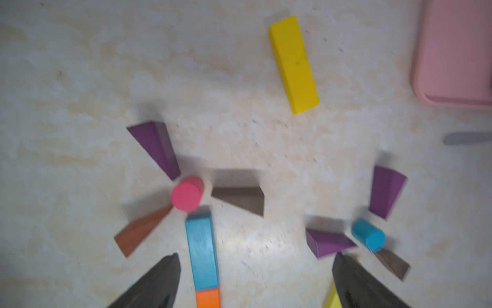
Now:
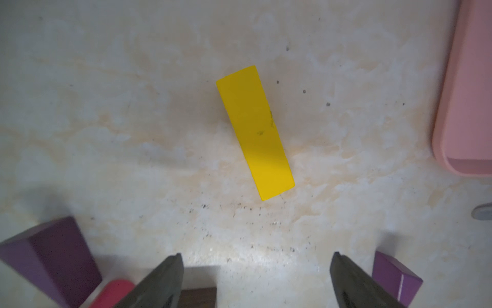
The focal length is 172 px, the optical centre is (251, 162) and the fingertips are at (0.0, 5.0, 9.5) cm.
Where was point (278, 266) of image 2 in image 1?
[304, 173]
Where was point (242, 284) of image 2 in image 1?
[277, 186]
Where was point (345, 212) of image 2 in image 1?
[352, 133]
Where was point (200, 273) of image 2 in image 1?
[248, 175]
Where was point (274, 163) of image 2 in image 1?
[306, 85]
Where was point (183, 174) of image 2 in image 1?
[241, 96]
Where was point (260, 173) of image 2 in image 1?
[296, 91]
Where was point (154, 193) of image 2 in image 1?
[221, 109]
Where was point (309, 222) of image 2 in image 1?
[327, 139]
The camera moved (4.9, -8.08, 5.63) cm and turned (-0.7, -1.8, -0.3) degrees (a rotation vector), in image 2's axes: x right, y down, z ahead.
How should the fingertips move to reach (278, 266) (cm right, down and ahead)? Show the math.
Match in image 1: (304, 173)
Lens distortion: small
Corrected for the turn = (304, 173) rotated by (0.7, 1.8, 0.3) degrees = (310, 171)
Disparity in y = 171 - 266 = -95 px
Pixels from centre = 171 - 162 = 9 px
Depth = (focal length * move down - pixels from centre * move ahead) / disparity = (172 * (-8.08) - 9 * 5.63) / (-95) = (-1389.76 - 50.67) / (-95) = -1440.43 / (-95) = 15.2 cm
Right of the camera: about 2.3 cm
Down from the camera: about 8.5 cm
Offset = (right, down, depth) - fingertips = (2.3, 8.5, 15.2) - (0.0, 5.0, 9.5) = (2.3, 3.5, 5.7) cm
Is that point where the fingertips would close? no
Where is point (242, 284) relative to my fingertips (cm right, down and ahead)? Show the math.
Match in image 1: (277, 186)
Lens distortion: small
Corrected for the turn = (277, 186) rotated by (0.7, 1.8, 0.3) degrees = (282, 184)
Disparity in y = 184 - 284 = -100 px
Pixels from centre = 184 - 162 = 22 px
Depth = (focal length * move down - pixels from centre * move ahead) / disparity = (172 * (-8.08) - 22 * 5.63) / (-100) = (-1389.76 - 123.86) / (-100) = -1513.62 / (-100) = 15.1 cm
Right of the camera: about -0.9 cm
Down from the camera: about 9.9 cm
Offset = (right, down, depth) - fingertips = (-0.9, 9.9, 15.1) - (0.0, 5.0, 9.5) = (-0.9, 4.9, 5.6) cm
Is that point where the fingertips would close? no
